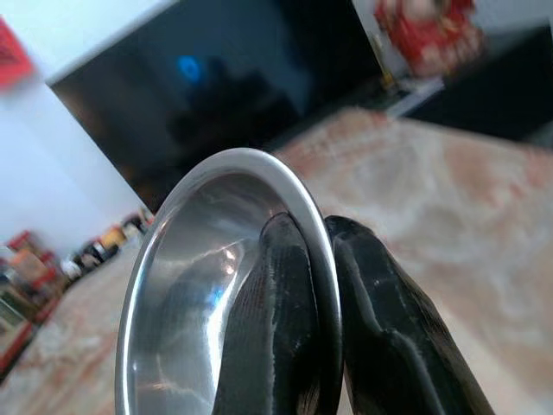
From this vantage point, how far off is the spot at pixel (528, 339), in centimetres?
22.4 cm
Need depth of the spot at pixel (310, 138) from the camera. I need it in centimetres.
84.9 cm
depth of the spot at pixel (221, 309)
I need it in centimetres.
15.6 cm
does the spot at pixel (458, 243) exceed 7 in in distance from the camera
yes
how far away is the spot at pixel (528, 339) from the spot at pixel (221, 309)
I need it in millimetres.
204 mm
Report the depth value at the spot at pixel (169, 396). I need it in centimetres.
14.2 cm
